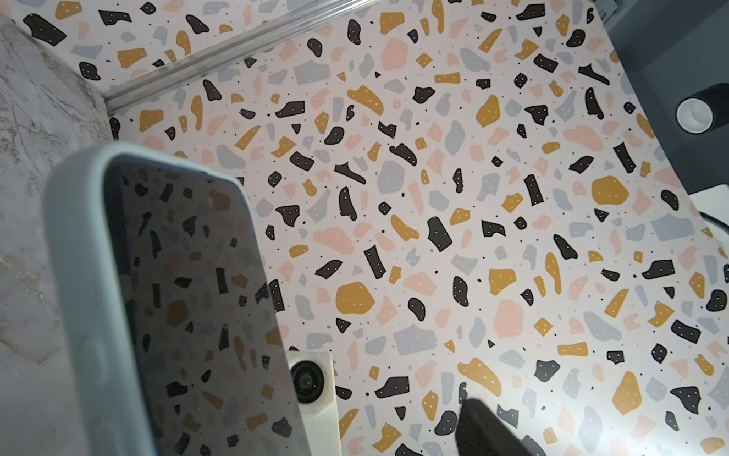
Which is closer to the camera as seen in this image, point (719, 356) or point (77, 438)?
point (77, 438)

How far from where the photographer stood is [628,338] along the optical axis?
68.3 cm

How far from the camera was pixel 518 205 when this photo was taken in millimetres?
705

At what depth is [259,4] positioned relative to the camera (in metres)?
0.625

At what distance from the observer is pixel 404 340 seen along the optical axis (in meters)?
0.652

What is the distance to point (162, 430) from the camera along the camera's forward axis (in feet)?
0.219

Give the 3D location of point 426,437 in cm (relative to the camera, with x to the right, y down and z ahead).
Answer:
(9.7, 31.7, 62.8)

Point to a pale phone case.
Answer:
(79,296)

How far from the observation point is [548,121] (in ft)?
2.385

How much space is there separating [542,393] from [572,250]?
0.235 meters

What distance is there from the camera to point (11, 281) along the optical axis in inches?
12.48

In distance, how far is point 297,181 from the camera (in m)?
0.677

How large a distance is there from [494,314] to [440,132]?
31.9 cm

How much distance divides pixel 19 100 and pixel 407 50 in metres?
0.615

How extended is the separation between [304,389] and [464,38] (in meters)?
0.702

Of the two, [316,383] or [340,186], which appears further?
[340,186]

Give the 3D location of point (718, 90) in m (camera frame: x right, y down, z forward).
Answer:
(1.485, -0.552, 1.714)

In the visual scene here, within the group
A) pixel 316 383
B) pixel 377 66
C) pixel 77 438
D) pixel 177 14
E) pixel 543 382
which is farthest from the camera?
pixel 377 66
